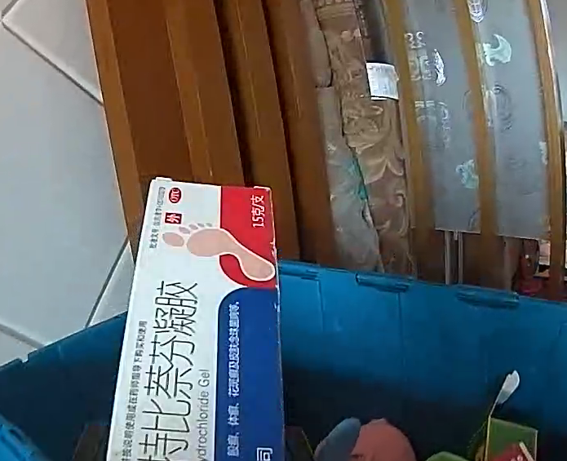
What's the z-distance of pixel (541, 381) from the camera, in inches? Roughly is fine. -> 17 in
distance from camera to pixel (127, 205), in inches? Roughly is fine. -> 31 in
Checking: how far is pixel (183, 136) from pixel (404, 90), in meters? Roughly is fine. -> 0.84 m
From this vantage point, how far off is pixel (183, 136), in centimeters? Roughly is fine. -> 84 cm
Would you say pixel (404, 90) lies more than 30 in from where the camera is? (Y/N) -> Y
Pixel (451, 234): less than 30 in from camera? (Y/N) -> N
